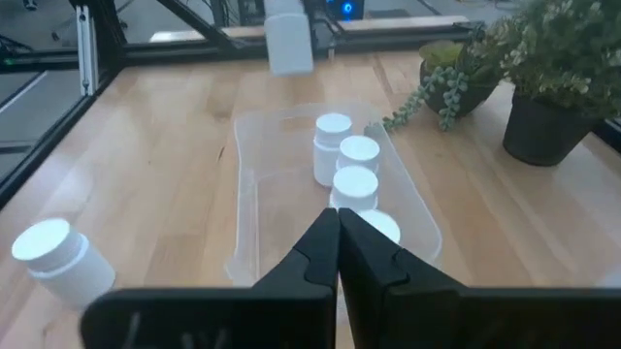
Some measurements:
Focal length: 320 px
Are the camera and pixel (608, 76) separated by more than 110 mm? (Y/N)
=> Y
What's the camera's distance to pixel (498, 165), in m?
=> 0.360 m
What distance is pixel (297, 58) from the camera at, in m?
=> 0.276 m
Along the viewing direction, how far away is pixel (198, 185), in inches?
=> 13.8 in
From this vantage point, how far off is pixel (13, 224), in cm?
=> 31.7 cm
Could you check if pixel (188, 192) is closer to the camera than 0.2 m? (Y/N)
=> N
